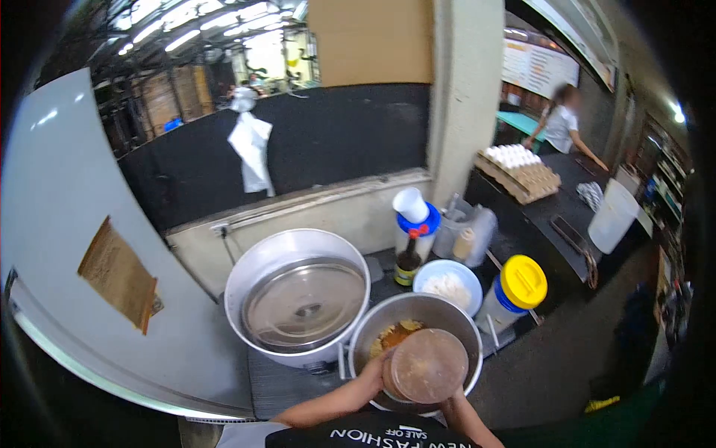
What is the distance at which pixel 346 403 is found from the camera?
357 mm

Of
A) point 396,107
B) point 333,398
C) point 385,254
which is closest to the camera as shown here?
point 333,398

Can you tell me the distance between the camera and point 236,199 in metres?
0.681

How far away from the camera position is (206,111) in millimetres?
508

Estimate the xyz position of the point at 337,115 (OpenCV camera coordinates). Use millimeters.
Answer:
(-46, -385, 704)

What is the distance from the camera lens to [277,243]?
2.446ft

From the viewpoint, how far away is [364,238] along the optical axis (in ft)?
2.990

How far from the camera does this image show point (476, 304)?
0.700 m

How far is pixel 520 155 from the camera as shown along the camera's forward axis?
2.352ft

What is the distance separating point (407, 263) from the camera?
76.9cm

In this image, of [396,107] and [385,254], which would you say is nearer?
[396,107]

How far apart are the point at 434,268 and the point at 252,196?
685mm

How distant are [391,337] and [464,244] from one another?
1.399 ft

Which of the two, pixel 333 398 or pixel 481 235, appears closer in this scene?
pixel 333 398

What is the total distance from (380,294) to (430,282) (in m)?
0.205

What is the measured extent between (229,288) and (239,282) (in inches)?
2.08

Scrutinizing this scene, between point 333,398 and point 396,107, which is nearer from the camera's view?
point 333,398

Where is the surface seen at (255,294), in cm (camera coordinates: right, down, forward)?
(-32.3, 21.5, 71.0)

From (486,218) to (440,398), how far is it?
0.646 metres

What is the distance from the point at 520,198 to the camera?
642 mm

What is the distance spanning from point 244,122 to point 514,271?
890 millimetres

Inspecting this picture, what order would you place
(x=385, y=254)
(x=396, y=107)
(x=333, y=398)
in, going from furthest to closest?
(x=385, y=254) > (x=396, y=107) > (x=333, y=398)

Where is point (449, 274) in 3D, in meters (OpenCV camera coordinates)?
(0.377, 0.168, 0.808)
